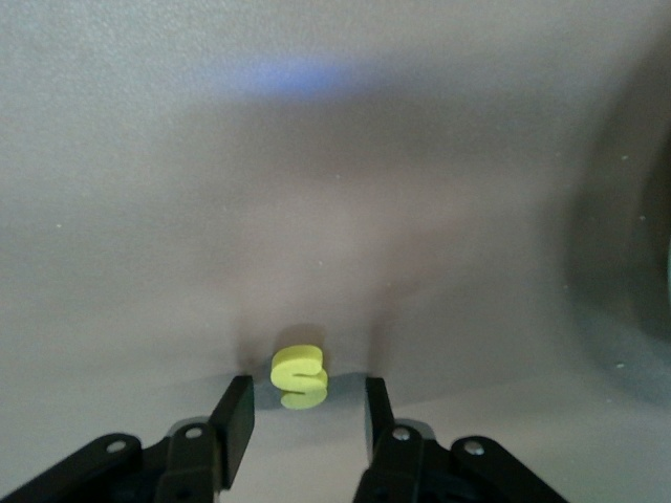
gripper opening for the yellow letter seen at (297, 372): 2.0 cm
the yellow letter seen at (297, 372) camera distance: 15.1 cm
